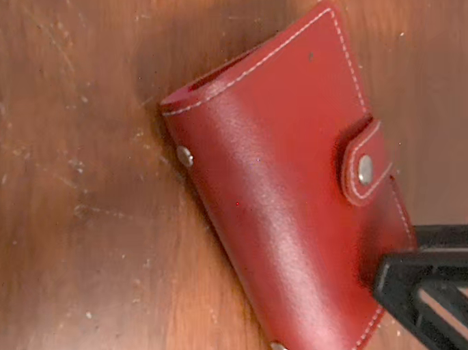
The depth of the card holder is 14.0 cm.
The estimated length of the card holder is 10.5 cm.
